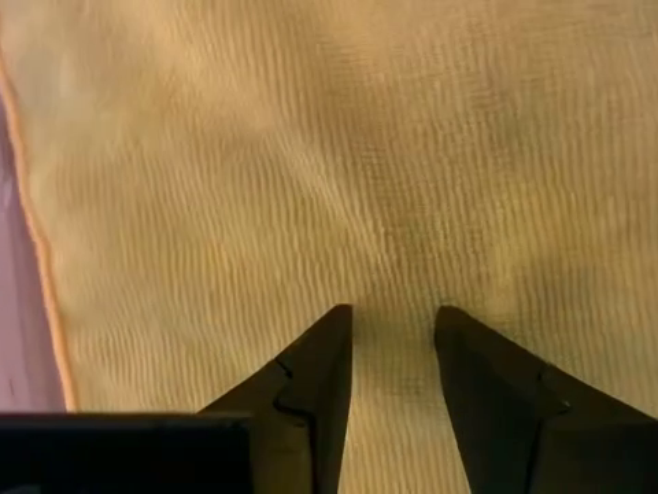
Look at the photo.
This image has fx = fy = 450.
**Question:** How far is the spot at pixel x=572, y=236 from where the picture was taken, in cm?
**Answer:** 9.3 cm.

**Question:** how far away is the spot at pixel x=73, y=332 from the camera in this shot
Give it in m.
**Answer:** That's 0.125 m.

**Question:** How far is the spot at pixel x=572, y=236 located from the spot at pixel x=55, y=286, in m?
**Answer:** Roughly 0.130 m.

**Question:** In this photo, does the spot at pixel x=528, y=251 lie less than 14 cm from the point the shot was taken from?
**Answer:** Yep

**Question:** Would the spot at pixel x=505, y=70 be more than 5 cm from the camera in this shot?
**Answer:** Yep

